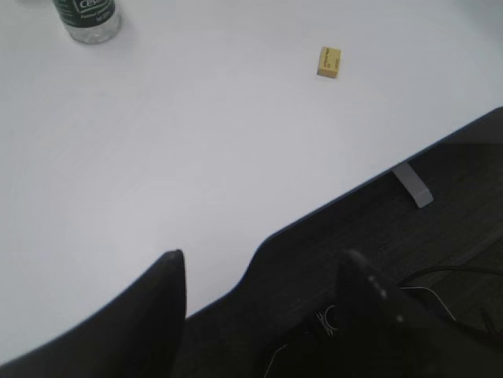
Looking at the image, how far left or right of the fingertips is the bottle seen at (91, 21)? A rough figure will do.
Left: 7 in.
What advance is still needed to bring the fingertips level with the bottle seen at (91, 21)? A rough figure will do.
13 in.
